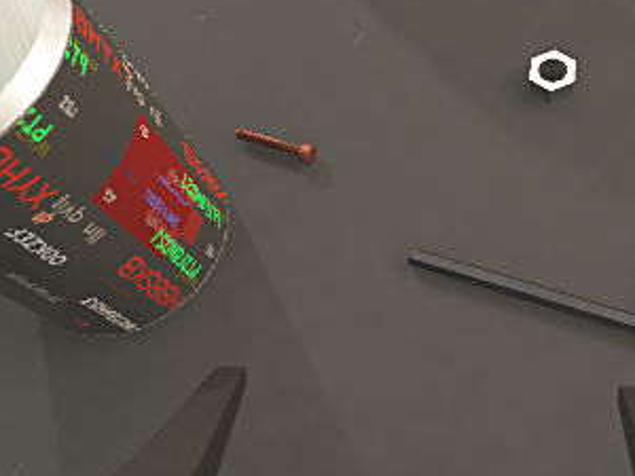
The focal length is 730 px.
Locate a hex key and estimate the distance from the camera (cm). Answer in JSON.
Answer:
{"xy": [572, 303], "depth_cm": 22.0}

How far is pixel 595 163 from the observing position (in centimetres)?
24.2

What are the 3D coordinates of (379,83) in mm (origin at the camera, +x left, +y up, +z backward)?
(-25, 60, -280)

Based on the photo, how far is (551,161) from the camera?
24.7cm

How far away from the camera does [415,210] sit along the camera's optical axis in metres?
0.25

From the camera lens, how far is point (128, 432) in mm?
248

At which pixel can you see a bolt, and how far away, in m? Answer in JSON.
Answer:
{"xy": [299, 151], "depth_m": 0.267}

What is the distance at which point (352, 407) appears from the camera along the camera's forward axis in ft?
0.76

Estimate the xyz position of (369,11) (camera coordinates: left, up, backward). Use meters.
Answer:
(-0.022, 0.094, -0.296)

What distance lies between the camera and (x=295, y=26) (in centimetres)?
30.2

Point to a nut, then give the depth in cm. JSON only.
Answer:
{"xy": [557, 66], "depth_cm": 25.8}

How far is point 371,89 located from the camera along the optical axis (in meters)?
0.28

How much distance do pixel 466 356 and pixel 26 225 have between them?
12.8cm

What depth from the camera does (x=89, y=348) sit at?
0.867 ft
